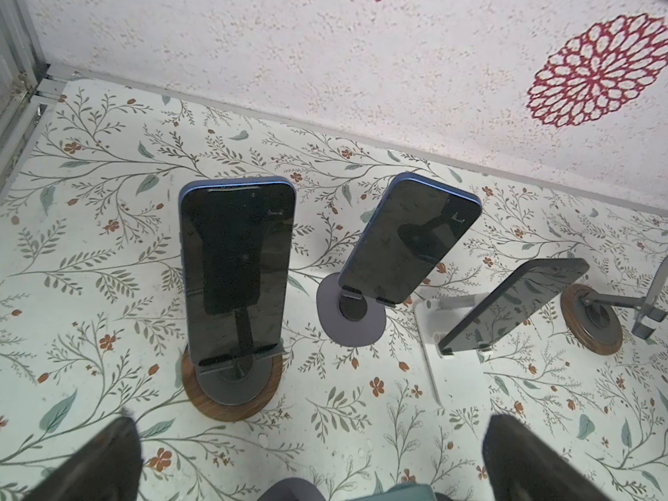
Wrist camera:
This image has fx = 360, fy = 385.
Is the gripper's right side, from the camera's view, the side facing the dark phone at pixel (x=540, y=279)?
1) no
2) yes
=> 2
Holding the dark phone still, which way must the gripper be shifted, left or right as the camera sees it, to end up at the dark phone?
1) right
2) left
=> 1
